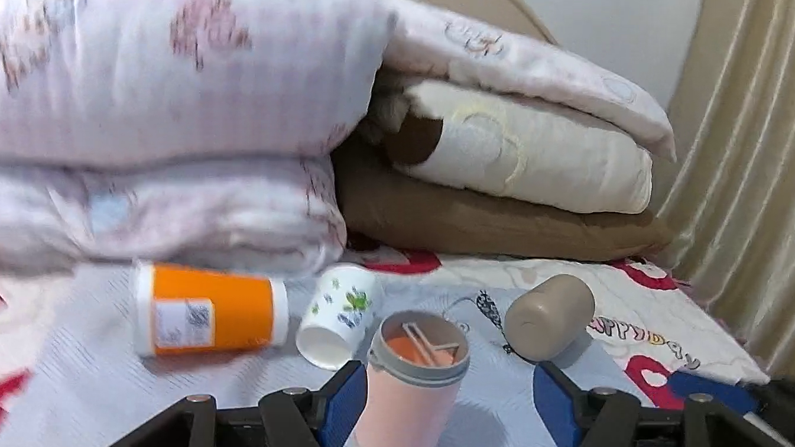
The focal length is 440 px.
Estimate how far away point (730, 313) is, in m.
1.041
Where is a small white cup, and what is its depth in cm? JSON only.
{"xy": [346, 298], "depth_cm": 39.2}
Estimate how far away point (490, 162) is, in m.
0.628
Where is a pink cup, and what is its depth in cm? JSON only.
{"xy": [418, 356], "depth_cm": 27.4}
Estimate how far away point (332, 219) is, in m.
0.502
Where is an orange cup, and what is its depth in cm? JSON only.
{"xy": [185, 308], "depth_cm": 30.9}
